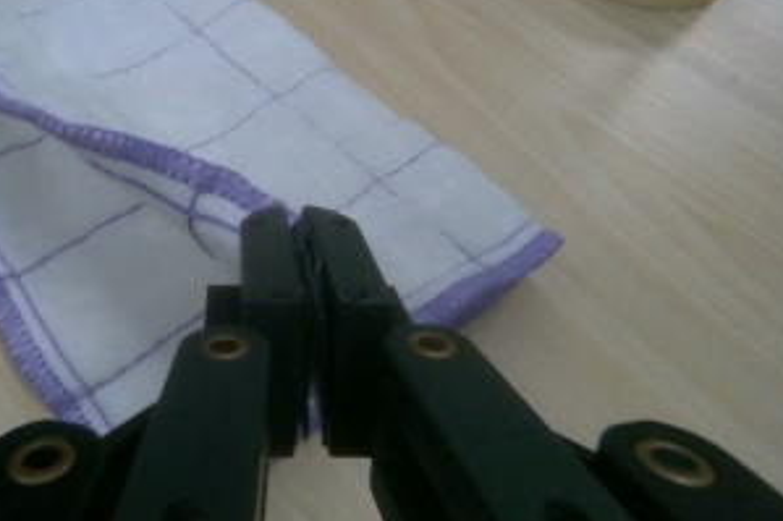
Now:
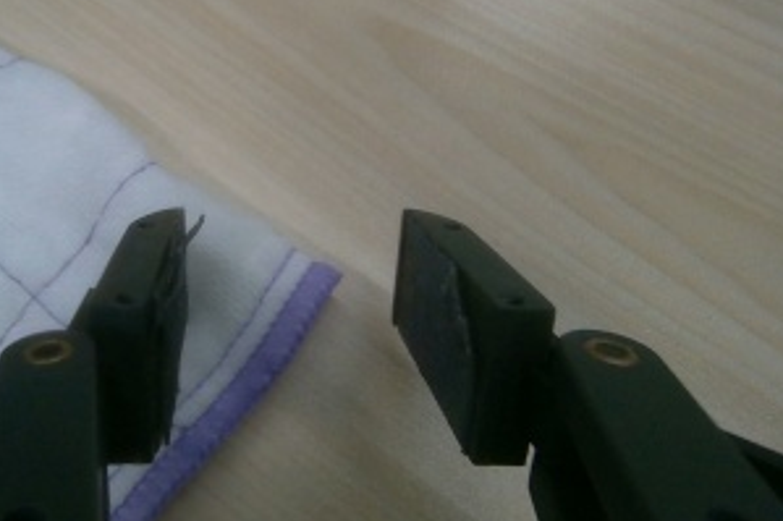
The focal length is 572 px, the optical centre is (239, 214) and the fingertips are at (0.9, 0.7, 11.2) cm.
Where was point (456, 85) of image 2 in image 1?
[622, 168]
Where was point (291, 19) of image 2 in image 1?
[505, 101]
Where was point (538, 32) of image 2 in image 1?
[686, 144]
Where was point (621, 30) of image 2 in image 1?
[753, 156]
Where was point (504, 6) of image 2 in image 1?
[662, 122]
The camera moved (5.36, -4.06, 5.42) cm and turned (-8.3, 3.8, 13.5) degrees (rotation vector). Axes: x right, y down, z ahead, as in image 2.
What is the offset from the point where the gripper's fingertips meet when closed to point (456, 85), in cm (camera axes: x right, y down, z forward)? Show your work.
In image 1: (622, 168)
Lens distortion: small
Corrected for the turn = (622, 168) rotated by (8.3, -3.8, -13.5) degrees = (551, 3)
Disparity in x = 551 − 456 = 95 px
Pixels from centre = 551 − 239 = 312 px
Depth = (focal length × move right − pixels from centre × move ahead) ÷ disparity = (572 × 5.36 − 312 × 5.42) ÷ 95 = (3065.92 − 1691.04) ÷ 95 = 1374.88 ÷ 95 = 14.5 cm
Right of the camera = (x − centre x) × depth ÷ focal length = (456 − 239) × 14.5 ÷ 572 = 5.5 cm
Down from the camera = (y − centre y) × depth ÷ focal length = (85 − 214) × 14.5 ÷ 572 = -3.3 cm
From the fingertips = (right, down, depth) − fingertips = (5.5, -3.3, 14.5) − (0.9, 0.7, 11.2) = (4.6, -4.0, 3.3) cm
Would the fingertips close on that exact spot? no
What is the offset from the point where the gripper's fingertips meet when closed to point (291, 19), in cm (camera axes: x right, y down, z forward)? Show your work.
In image 1: (505, 101)
Lens distortion: small
Corrected for the turn = (505, 101) rotated by (8.3, -3.8, -13.5) degrees = (428, -40)
Disparity in x = 428 − 291 = 137 px
Pixels from centre = 428 − 239 = 189 px
Depth = (focal length × move right − pixels from centre × move ahead) ÷ disparity = (572 × 5.36 − 189 × 5.42) ÷ 137 = (3065.92 − 1024.38) ÷ 137 = 2041.54 ÷ 137 = 14.9 cm
Right of the camera = (x − centre x) × depth ÷ focal length = (291 − 239) × 14.9 ÷ 572 = 1.4 cm
Down from the camera = (y − centre y) × depth ÷ focal length = (19 − 214) × 14.9 ÷ 572 = -5.1 cm
From the fingertips = (right, down, depth) − fingertips = (1.4, -5.1, 14.9) − (0.9, 0.7, 11.2) = (0.5, -5.8, 3.7) cm
Would the fingertips close on that exact spot? no
